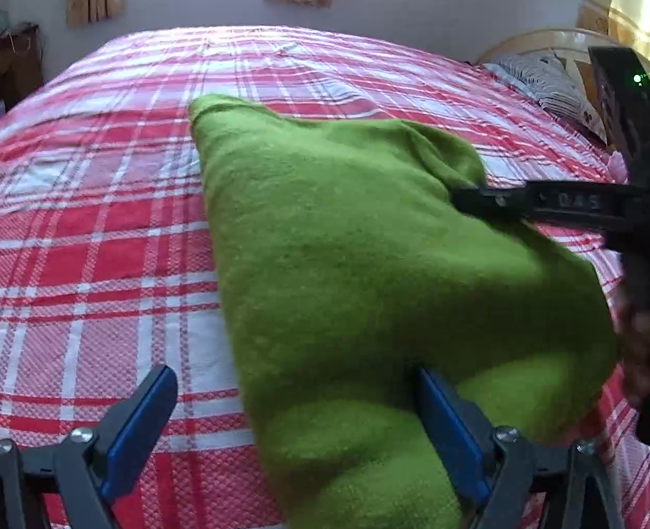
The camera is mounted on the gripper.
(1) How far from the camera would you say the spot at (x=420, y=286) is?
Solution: ~11.7 centimetres
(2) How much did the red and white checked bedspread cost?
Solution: Can't tell from the photo.
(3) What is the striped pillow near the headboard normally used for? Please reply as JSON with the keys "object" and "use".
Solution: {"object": "striped pillow", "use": "resting the head on while lying in bed"}
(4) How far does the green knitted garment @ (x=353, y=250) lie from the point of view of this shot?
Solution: ~12.0 centimetres
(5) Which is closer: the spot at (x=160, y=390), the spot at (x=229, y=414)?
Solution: The spot at (x=160, y=390)
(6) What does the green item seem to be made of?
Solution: It seems to be made of a soft, fuzzy fabric.
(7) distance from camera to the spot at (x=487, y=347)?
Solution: ~12.4 centimetres
